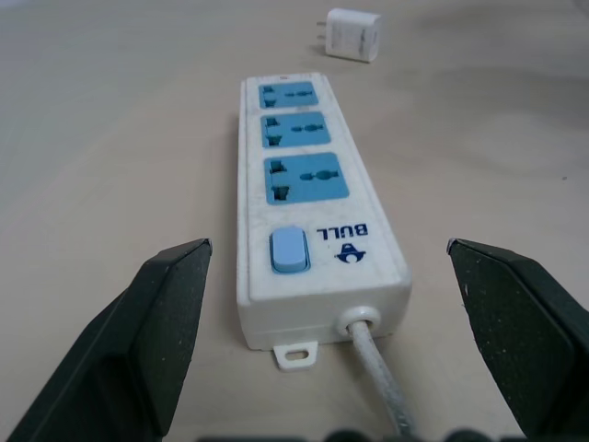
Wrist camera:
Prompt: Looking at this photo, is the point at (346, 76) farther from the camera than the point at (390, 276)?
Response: Yes

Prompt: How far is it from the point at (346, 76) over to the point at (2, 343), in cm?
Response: 27.3 cm

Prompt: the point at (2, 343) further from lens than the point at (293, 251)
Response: Yes

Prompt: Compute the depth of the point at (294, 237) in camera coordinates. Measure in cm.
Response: 12.4 cm

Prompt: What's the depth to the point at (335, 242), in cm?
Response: 12.5 cm

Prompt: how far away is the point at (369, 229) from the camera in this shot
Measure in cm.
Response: 12.9 cm

